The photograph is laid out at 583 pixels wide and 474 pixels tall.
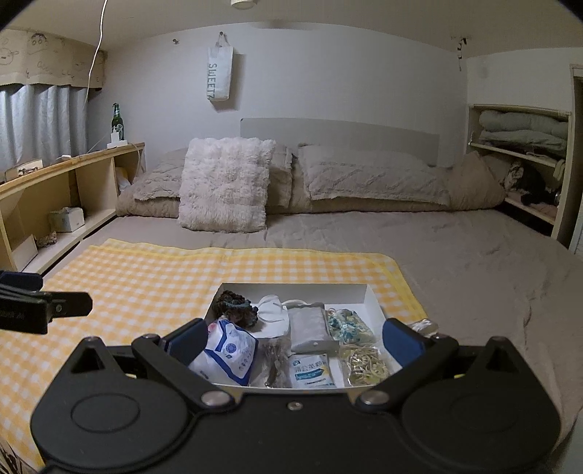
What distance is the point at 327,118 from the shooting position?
1.308m

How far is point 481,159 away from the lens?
124.0 cm

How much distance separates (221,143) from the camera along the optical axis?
3.149 feet

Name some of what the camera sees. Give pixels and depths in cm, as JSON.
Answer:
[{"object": "white box", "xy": [372, 296], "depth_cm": 52.9}]

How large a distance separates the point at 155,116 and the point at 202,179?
2.242 feet

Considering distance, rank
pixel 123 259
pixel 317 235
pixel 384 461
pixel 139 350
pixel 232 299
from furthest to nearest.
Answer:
1. pixel 317 235
2. pixel 123 259
3. pixel 232 299
4. pixel 139 350
5. pixel 384 461

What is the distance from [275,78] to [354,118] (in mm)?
473

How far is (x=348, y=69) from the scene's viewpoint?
3.902ft

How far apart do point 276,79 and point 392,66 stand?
0.659 metres

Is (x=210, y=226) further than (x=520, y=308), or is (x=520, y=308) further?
(x=210, y=226)

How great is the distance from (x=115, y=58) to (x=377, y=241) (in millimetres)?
1697

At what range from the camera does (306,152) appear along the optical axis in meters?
1.256

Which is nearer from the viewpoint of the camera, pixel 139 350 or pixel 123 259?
pixel 139 350

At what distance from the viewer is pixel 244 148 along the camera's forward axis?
0.945 m

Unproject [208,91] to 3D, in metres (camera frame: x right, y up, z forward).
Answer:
(-0.433, 0.781, 1.097)

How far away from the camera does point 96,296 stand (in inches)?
20.83

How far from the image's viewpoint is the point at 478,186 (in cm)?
116.3

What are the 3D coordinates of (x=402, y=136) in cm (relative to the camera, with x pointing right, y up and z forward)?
(60.1, 66.7, 137.5)
